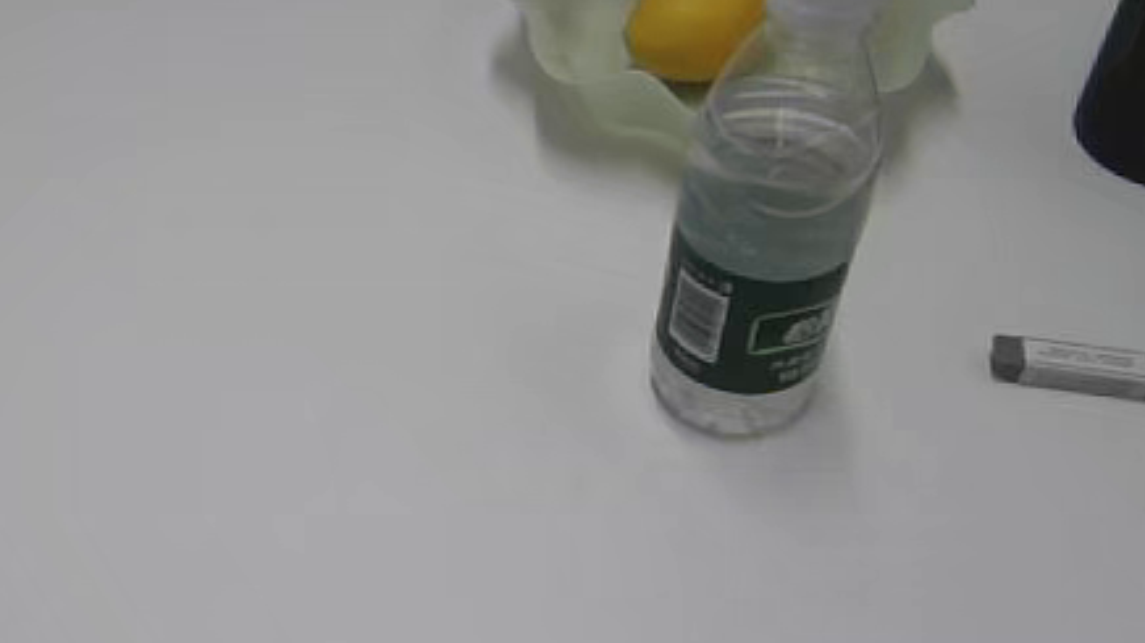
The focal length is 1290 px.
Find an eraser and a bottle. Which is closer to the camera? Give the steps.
Eraser: pixel (1025, 360), depth ≈ 46.8 cm
Bottle: pixel (783, 156), depth ≈ 37.3 cm
Comparison: 37.3 < 46.8
Answer: bottle
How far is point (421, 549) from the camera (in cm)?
42.3
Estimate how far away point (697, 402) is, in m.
0.449
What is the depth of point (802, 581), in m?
0.416
